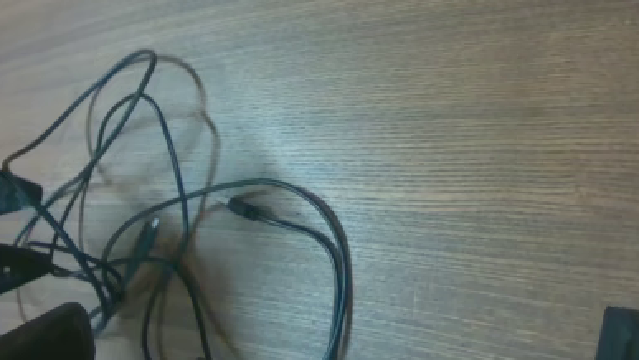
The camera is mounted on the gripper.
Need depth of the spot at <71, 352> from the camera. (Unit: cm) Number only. 9.3
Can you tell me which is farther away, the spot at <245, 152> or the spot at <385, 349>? spot at <245, 152>
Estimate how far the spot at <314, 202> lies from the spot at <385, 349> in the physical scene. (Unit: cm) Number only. 9.1
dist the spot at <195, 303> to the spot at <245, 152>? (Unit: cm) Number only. 10.0
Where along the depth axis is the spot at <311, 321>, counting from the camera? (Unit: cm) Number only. 30.6
